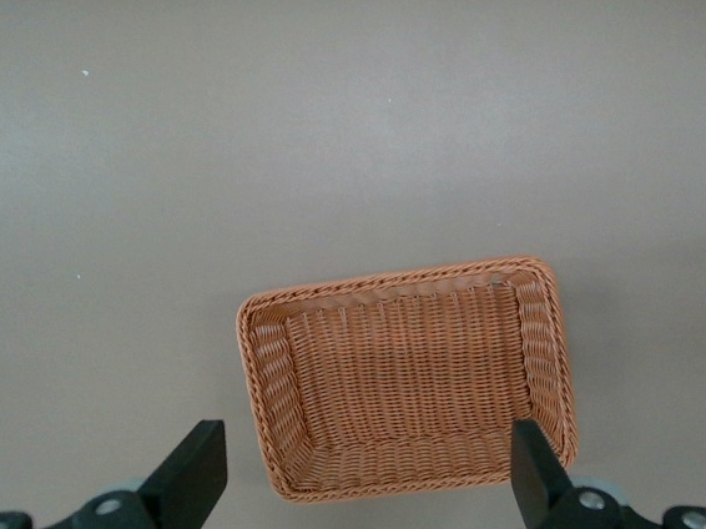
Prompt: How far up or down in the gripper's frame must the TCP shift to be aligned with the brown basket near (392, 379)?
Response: Shift 0.130m down.

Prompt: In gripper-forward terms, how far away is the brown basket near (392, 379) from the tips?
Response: About 0.397m, forward only.

